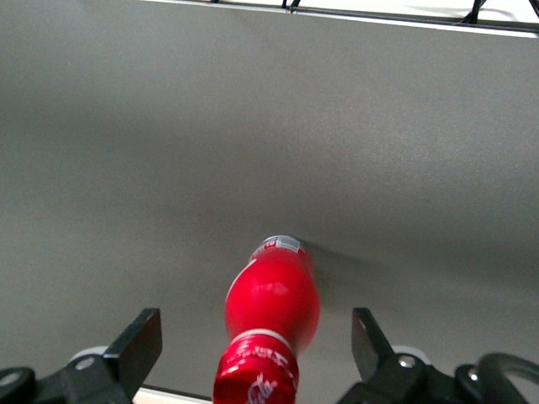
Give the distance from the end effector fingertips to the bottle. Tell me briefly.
Looks like 2.3 cm.

